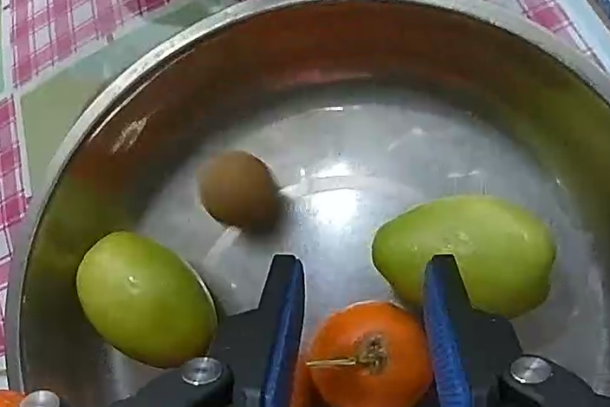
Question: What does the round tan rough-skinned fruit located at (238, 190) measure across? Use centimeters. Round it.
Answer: 3 centimeters

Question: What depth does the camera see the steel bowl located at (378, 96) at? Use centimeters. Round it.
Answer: 19 centimeters

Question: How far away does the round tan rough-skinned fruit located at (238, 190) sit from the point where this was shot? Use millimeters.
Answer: 175 millimeters

